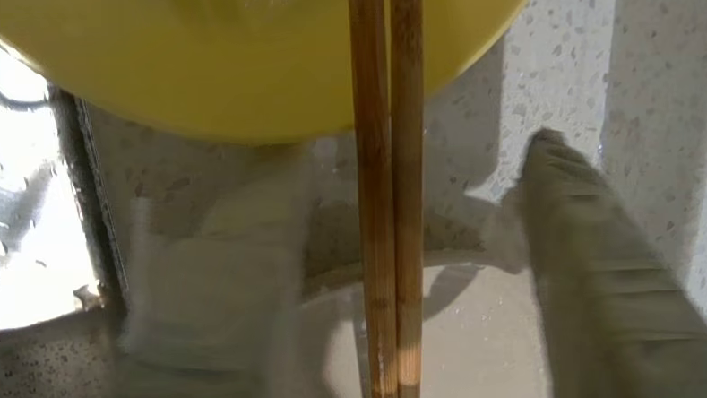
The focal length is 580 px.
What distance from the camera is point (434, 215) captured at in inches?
7.15

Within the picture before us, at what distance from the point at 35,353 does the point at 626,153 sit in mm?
332

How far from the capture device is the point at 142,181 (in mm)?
149

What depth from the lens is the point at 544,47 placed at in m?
0.183

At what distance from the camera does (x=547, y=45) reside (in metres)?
0.183

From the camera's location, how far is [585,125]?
0.641 feet

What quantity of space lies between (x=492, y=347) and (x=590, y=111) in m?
0.087

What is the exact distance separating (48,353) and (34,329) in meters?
0.017

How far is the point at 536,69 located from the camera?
0.605ft

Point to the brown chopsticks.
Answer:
(385, 123)

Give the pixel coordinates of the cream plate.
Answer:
[485, 365]

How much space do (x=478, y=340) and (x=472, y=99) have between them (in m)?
0.081

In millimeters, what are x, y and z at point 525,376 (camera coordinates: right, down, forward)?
(62, 63, 207)

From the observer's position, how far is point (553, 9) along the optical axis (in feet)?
0.588

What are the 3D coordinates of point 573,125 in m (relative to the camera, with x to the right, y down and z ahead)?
(0.075, -0.025, 0.194)

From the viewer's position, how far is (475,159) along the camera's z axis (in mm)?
184
